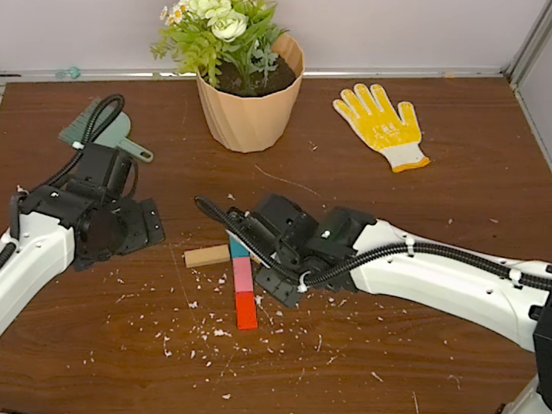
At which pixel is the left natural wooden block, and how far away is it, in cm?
(192, 257), 94.5 cm
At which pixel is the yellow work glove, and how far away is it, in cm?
(397, 135), 112.2 cm
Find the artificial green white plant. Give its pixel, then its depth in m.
(234, 41), 0.875 m
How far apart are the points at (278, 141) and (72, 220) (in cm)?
59.8
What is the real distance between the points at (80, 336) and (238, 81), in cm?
51.8
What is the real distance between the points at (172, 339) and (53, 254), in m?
0.382
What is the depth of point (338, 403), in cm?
81.0
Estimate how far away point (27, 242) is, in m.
0.555
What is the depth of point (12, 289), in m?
0.509
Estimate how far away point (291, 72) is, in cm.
107.0
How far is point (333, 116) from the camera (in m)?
1.168
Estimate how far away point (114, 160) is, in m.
0.697
